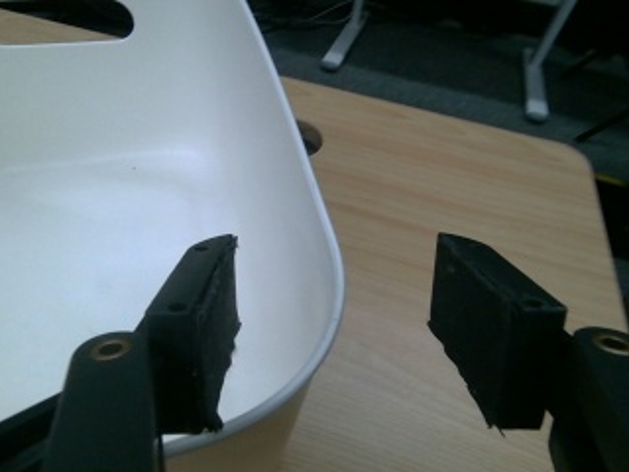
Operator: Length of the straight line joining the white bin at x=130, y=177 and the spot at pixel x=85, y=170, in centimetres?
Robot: Roughly 3.4 cm.
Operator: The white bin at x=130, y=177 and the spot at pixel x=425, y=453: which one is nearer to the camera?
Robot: The spot at pixel x=425, y=453 is closest.
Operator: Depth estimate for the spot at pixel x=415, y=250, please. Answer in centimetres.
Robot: Close to 29.7 cm.
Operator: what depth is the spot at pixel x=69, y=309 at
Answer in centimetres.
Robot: Maybe 23.1 cm.
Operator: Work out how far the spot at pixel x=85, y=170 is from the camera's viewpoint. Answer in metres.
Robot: I'd say 0.290 m.
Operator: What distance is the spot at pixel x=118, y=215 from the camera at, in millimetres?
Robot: Roughly 269 mm from the viewpoint.
